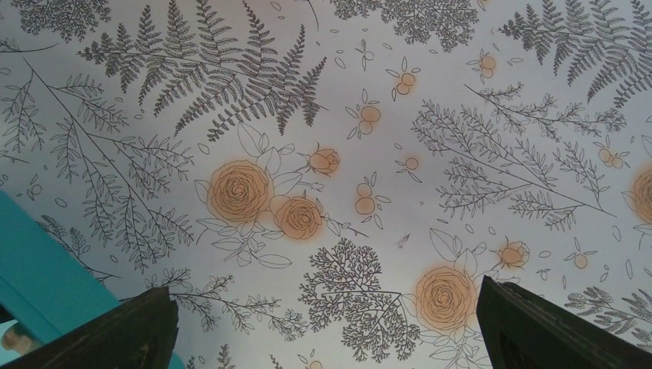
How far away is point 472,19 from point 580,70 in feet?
0.287

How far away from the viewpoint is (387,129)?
0.724 ft

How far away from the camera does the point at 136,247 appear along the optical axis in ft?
0.649

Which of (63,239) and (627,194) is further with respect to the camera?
(627,194)

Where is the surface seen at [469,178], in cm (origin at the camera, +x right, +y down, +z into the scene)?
(9.5, -0.6, 22.1)

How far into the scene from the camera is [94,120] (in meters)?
0.206

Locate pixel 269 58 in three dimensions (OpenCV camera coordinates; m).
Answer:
(-0.039, -0.087, 0.220)

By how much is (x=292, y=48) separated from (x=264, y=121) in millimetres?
55

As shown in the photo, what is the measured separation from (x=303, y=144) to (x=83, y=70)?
0.148 metres

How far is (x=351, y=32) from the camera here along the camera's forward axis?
22.8 cm

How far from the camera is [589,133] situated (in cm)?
23.3

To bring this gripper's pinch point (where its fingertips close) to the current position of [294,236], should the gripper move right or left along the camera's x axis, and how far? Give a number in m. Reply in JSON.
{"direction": "left", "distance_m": 0.023}

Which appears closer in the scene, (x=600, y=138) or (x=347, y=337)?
(x=347, y=337)

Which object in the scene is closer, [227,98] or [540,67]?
[227,98]

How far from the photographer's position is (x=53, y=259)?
0.179 m

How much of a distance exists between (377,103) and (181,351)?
0.197 m

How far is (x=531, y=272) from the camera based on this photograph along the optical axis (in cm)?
21.6

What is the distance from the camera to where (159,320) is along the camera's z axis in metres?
0.087

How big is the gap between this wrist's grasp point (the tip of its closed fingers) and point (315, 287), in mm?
112

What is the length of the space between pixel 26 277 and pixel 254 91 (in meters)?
0.155

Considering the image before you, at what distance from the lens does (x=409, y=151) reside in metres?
0.220

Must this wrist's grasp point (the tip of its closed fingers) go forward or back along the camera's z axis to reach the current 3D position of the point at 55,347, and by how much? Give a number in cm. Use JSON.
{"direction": "back", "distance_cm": 3.3}

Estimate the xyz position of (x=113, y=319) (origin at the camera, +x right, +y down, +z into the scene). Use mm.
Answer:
(-47, 29, 72)

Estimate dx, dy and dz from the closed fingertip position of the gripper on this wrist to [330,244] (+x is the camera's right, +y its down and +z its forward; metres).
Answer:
(0.000, 0.002, 0.112)

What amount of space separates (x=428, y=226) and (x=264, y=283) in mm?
110
